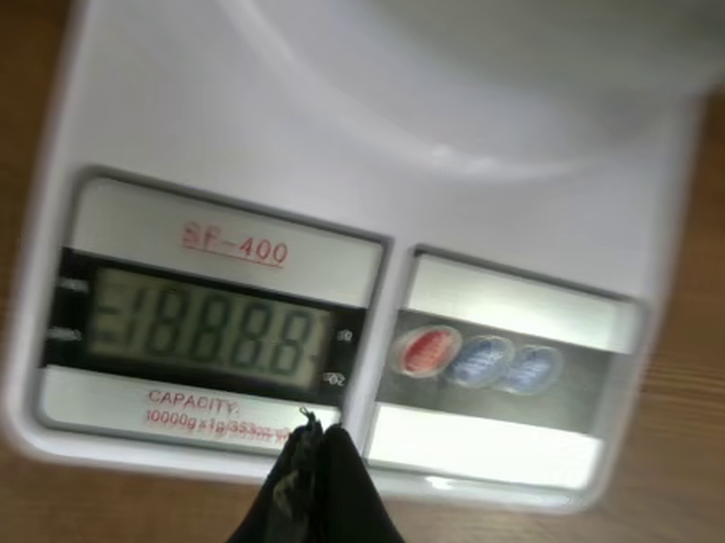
- Find the distance between the white scale at x=217, y=126 and the camera. I need it in inches. Return JSON.
- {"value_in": 4.2}
- Would you say point x=531, y=132 or point x=706, y=450 is farther from the camera? Return JSON.
- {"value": "point x=706, y=450"}
- How far from the camera would you say point x=602, y=228 is in inches? Return JSON.
- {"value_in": 5.5}
- If I drew a straight line from point x=706, y=450 to the white scale at x=217, y=126, how long would it be in inches? Return JSON.
- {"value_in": 7.5}
